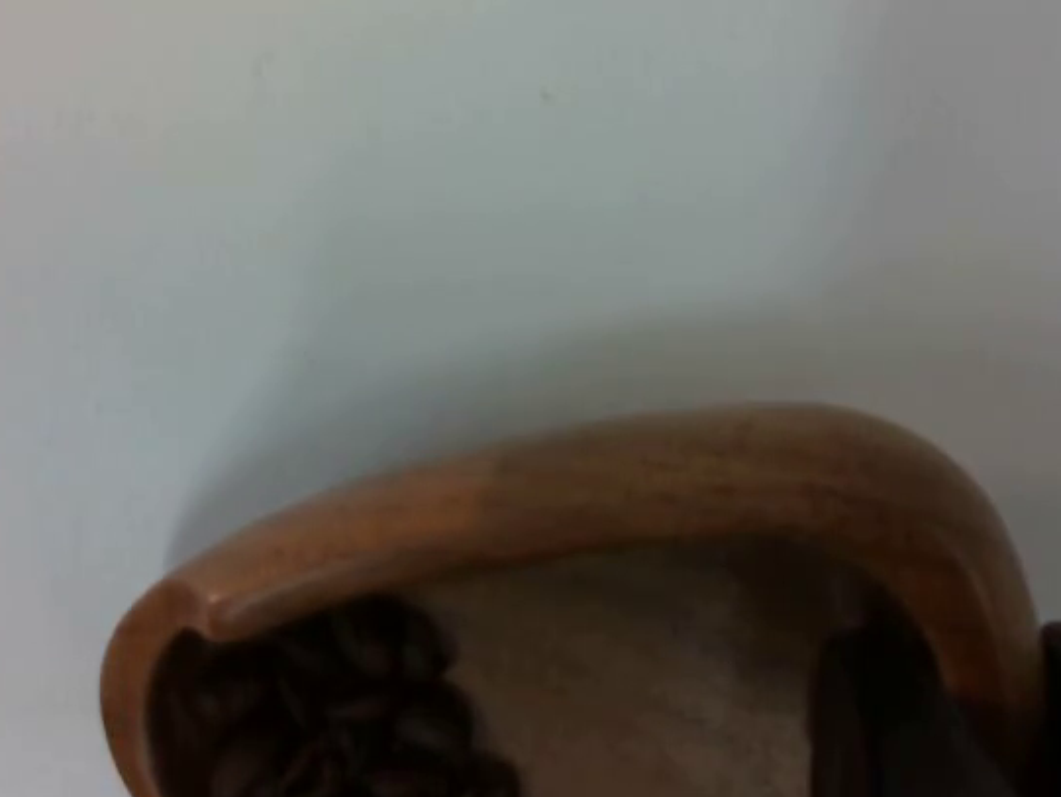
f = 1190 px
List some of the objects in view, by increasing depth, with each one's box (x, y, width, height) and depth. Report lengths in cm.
1. dark brown coffee bean: [163, 693, 45, 63], 13.0 cm
2. dark brown coffee bean: [190, 646, 77, 90], 13.1 cm
3. dark brown coffee bean: [329, 597, 77, 82], 13.3 cm
4. dark brown coffee bean: [273, 618, 72, 73], 13.3 cm
5. dark brown coffee bean: [275, 671, 45, 63], 13.4 cm
6. dark brown coffee bean: [277, 740, 51, 55], 13.4 cm
7. dark brown coffee bean: [324, 689, 72, 33], 13.5 cm
8. dark brown coffee bean: [400, 609, 51, 72], 13.5 cm
9. dark brown coffee bean: [329, 720, 65, 55], 13.5 cm
10. dark brown coffee bean: [394, 683, 79, 79], 13.7 cm

